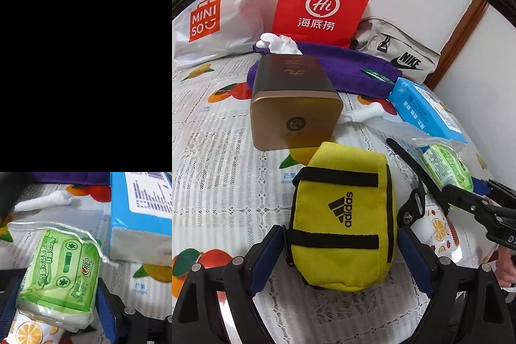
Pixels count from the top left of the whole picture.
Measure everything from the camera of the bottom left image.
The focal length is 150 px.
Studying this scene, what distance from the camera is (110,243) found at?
5.92 inches

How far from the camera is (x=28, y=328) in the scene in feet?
0.430

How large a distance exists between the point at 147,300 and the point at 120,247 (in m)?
0.063

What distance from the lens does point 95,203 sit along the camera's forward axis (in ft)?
0.748

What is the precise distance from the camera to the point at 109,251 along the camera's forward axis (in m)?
0.163

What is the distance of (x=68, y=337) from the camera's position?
0.430 ft

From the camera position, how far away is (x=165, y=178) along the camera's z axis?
172 millimetres

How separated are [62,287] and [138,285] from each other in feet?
0.309

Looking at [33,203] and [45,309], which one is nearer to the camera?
[45,309]

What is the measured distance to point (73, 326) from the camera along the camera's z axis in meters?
0.100

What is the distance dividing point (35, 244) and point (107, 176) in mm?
169

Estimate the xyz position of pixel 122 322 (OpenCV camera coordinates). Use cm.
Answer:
(2.1, 3.5, 7.8)

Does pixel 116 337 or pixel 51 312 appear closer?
pixel 116 337

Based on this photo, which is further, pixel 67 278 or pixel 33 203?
pixel 33 203

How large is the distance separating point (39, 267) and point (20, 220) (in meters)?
0.139

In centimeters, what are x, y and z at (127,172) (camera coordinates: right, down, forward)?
(5.9, -10.7, 17.3)

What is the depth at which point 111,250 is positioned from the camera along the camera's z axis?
160 mm
